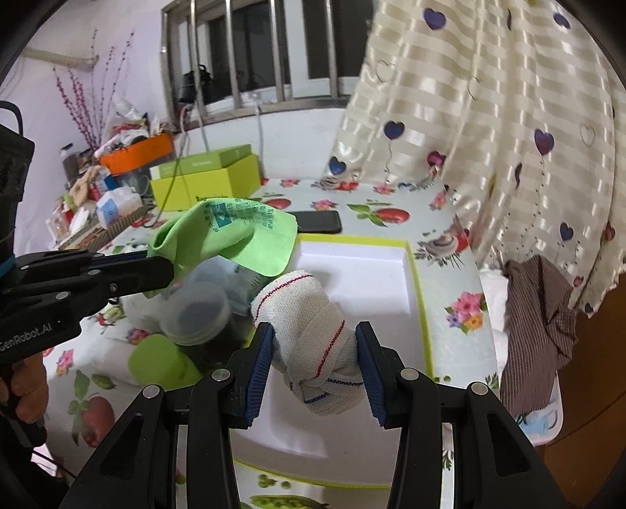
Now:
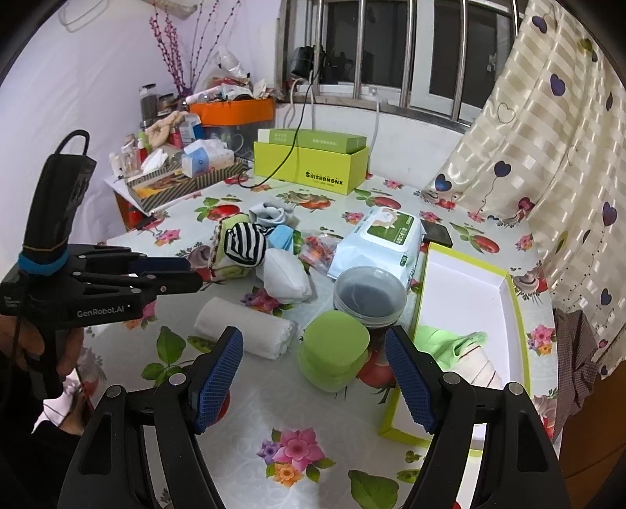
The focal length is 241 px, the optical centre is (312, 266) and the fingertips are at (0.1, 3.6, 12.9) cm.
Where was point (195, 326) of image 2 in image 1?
[93, 366]
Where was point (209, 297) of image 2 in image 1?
[106, 339]
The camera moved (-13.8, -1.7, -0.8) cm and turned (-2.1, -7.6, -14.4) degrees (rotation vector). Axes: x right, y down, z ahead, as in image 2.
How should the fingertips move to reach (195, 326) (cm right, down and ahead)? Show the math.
In image 1: (93, 366)
Lens distortion: too large to triangulate
Depth by eye ≈ 22.8 cm
Right of the camera ≈ -12.4 cm
Down from the camera ≈ 6.4 cm
Offset = (right, down, depth) - fingertips = (-12.4, 6.4, 22.8) - (0.1, 3.6, 12.9) = (-12.5, 2.8, 9.9) cm
Between the fingers? no
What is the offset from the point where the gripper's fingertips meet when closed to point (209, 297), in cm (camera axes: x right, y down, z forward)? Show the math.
In image 1: (106, 339)
Lens distortion: too large to triangulate
Depth by eye ≈ 27.0 cm
Right of the camera ≈ -12.4 cm
Down from the camera ≈ 3.8 cm
Offset = (right, down, depth) - fingertips = (-12.4, 3.8, 27.0) - (0.1, 3.6, 12.9) = (-12.5, 0.2, 14.1) cm
Between the fingers? no
